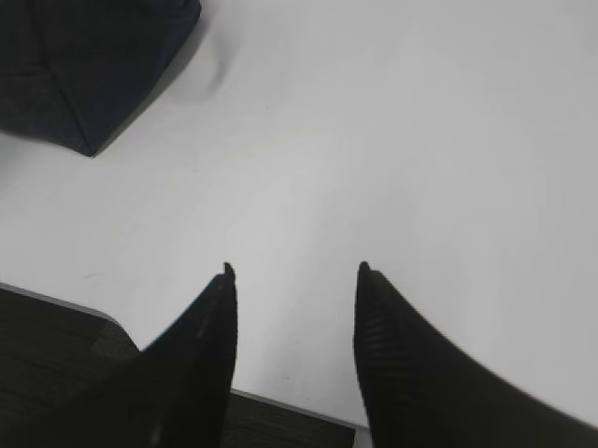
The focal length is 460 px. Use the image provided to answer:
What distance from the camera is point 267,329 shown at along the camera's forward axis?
0.338 meters

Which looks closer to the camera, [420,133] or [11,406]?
[420,133]

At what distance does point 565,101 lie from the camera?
1.648 feet

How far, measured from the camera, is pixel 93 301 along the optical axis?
1.111 feet

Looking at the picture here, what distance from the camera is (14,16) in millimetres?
303

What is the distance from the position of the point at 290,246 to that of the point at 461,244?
0.479 feet

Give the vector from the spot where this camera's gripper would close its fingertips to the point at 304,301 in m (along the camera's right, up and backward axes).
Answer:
(0.003, -0.047, -0.231)

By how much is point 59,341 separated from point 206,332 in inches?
48.68

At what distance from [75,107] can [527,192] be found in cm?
40.1

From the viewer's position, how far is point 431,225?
39.9cm

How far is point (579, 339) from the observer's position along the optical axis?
35.3 cm

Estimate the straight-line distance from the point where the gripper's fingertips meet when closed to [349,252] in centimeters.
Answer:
26.1

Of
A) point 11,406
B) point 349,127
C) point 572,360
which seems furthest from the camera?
point 11,406

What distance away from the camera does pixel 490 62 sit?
530 millimetres

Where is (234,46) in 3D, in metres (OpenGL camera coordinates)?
(-0.074, 0.178, -0.509)

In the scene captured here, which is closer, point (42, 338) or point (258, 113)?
point (258, 113)

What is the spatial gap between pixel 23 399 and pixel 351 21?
1.096 metres

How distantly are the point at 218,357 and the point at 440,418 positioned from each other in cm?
4.9

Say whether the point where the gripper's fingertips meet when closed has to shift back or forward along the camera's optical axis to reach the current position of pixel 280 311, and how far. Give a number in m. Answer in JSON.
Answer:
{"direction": "forward", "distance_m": 0.225}

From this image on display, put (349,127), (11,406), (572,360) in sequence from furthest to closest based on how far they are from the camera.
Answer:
(11,406) > (349,127) > (572,360)

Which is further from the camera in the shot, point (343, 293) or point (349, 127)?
point (349, 127)

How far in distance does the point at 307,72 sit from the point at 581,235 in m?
0.307

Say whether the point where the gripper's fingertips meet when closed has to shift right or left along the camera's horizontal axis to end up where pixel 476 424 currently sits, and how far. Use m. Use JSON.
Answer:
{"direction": "right", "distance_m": 0.024}

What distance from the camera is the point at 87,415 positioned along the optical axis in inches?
2.51

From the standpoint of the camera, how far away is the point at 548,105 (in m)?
0.497

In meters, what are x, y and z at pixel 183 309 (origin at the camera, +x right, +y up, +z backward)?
(-0.087, -0.076, -0.341)

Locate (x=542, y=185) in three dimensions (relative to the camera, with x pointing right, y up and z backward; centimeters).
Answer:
(22.7, 2.0, -43.4)
